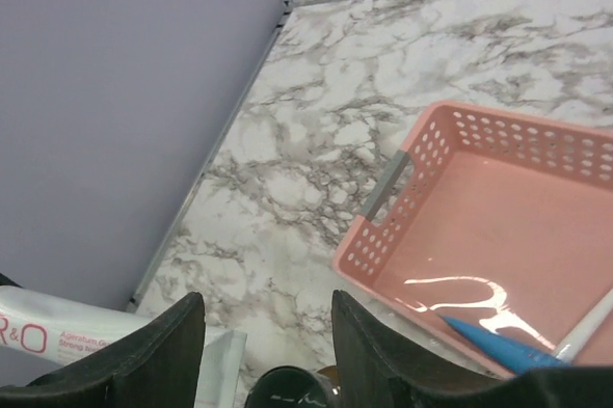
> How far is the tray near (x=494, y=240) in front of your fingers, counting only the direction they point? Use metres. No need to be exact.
0.19 metres more.
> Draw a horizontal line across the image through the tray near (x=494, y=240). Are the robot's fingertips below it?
Yes.
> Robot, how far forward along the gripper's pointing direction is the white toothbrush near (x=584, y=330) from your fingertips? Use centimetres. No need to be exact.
8 centimetres.
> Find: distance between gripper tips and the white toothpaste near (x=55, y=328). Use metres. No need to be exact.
Looks like 0.12 metres.
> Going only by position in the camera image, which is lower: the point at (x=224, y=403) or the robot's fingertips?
The point at (x=224, y=403) is lower in the camera image.
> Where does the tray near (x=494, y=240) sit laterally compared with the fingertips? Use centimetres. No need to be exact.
Should be 22 centimetres to the right.
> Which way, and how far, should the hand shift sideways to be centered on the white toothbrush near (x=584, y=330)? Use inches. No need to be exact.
That's 10 inches to the right.
